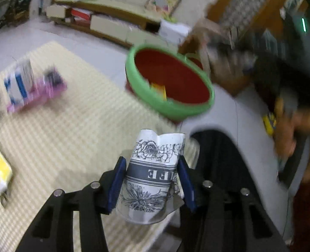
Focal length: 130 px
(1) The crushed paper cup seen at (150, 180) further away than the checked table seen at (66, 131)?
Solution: no
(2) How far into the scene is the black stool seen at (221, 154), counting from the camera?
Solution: around 22.9 centimeters
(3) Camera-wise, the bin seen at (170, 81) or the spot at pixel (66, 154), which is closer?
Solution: the spot at pixel (66, 154)
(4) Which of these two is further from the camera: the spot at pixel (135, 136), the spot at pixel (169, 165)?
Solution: the spot at pixel (135, 136)
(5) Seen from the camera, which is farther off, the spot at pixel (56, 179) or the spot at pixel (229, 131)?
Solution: the spot at pixel (229, 131)
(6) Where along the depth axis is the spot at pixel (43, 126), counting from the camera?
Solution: around 15.6 centimeters
